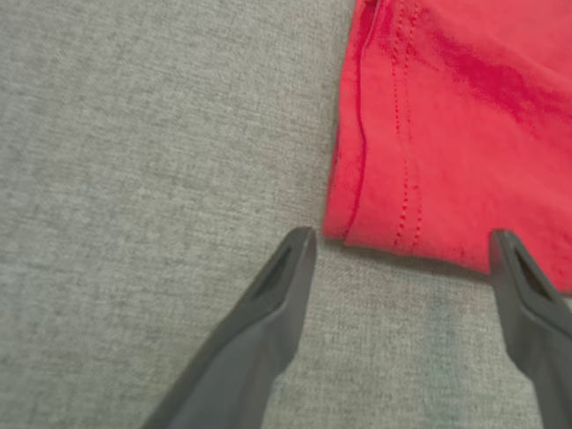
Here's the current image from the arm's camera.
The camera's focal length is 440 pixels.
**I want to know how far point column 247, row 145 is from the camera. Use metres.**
0.133 metres

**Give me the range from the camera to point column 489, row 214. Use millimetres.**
128 millimetres

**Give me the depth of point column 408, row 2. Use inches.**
6.1 inches

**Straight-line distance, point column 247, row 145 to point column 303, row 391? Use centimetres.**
7.1 centimetres

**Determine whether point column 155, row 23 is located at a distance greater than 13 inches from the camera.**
nope

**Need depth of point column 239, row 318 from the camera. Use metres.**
0.080 metres

